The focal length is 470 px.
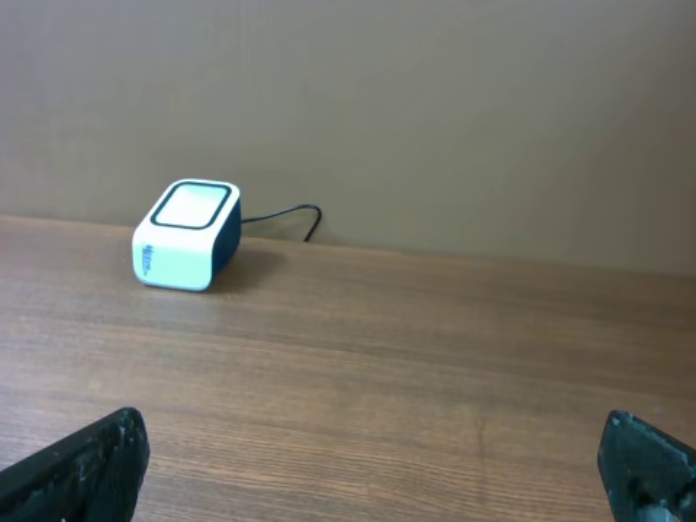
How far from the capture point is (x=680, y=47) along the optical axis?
0.507 meters

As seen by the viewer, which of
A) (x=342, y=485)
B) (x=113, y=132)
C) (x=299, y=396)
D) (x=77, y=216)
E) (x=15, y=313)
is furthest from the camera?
(x=77, y=216)

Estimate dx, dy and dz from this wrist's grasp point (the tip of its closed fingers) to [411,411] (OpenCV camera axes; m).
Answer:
(0.045, 0.084, 0.274)

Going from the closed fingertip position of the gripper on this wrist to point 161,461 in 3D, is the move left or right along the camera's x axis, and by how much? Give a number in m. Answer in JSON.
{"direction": "left", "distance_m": 0.128}

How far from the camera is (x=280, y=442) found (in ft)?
1.102

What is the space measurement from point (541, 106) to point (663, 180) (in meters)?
0.187

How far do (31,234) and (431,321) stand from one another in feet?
1.765

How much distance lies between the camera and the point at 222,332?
1.493ft

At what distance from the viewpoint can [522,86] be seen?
54.6cm

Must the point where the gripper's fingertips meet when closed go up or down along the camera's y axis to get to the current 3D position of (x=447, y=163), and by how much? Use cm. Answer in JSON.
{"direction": "up", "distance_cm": 16.0}

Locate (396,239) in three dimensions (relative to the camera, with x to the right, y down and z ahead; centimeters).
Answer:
(6.8, -2.9, 64.9)

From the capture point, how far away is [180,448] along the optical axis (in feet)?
1.076

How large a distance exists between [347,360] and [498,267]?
286 millimetres

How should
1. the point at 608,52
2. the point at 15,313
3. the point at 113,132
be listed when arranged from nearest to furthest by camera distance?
the point at 15,313 < the point at 608,52 < the point at 113,132

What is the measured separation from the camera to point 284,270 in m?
0.578

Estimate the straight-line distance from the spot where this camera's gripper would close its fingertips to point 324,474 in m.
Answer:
0.244

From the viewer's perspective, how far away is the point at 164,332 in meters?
0.451

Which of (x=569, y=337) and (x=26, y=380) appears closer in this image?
(x=26, y=380)

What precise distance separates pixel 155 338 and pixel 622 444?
42.5 centimetres

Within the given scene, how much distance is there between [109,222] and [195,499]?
0.511 m

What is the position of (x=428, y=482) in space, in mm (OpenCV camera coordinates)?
(54, 147, 310)

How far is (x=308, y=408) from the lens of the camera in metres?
0.368

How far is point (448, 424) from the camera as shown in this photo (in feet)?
1.170

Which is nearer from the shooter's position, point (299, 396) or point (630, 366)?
point (299, 396)

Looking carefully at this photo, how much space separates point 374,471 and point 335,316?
196 mm

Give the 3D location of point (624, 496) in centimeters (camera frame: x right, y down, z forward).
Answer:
(5.1, 4.3, 8.3)
